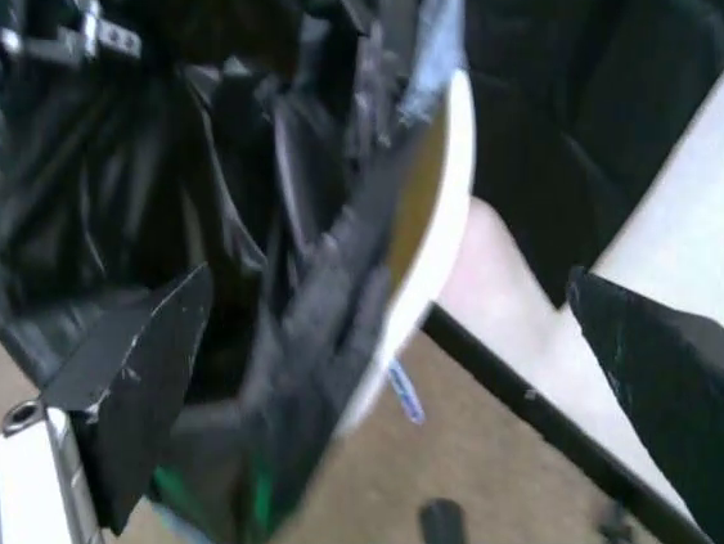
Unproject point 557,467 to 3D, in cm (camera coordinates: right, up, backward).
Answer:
(27.5, -20.7, -59.7)

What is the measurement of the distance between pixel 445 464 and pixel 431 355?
0.130 m

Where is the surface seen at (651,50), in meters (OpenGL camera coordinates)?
(0.218, 0.125, -0.320)

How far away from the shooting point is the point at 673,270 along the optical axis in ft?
1.397

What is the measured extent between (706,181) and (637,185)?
7.9cm

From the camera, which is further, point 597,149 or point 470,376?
point 470,376

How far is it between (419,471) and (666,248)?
340 mm

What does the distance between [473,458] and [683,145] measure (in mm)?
368

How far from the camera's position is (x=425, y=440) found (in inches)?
22.88

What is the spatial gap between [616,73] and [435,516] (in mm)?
407

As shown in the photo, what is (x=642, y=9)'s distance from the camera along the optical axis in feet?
1.049

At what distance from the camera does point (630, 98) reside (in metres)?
0.337

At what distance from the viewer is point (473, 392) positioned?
0.632 meters

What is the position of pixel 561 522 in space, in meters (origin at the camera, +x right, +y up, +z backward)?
(0.264, -0.250, -0.560)

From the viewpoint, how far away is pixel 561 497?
1.896 feet

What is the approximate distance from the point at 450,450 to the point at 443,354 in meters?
0.117

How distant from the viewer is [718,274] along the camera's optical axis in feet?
1.330

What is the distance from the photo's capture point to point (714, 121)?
362 mm

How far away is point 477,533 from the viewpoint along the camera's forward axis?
53.1 cm
